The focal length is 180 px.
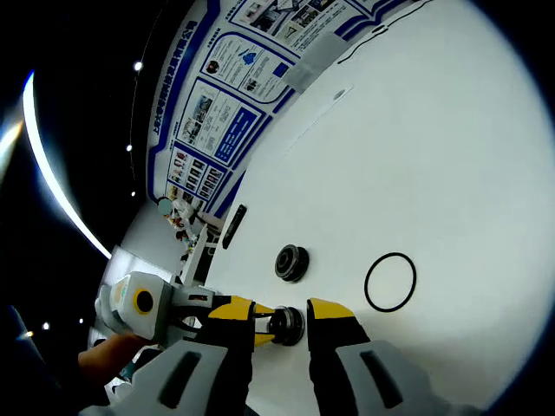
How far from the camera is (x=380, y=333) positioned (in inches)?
3.65

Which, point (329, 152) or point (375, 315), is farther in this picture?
point (329, 152)

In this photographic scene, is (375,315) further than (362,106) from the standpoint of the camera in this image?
No

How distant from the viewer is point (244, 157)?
2582 mm

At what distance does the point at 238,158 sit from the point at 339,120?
249.9cm

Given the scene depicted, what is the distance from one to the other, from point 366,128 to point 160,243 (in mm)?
4377

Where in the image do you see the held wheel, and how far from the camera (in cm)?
[286, 323], 15.1 cm

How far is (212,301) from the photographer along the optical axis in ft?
0.574

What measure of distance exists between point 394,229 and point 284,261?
0.423 feet

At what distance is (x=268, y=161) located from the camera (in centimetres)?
64.7

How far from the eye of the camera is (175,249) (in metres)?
3.590

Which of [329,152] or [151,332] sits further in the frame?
[329,152]

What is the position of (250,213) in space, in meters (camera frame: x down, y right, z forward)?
(-0.004, -0.088, 0.519)

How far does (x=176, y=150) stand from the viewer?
2.526 m

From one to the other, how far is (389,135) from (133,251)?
4570 mm

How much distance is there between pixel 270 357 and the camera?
16.4cm

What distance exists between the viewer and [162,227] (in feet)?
11.916

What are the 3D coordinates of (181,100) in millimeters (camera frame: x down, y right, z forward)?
(-1548, -1335, 1852)
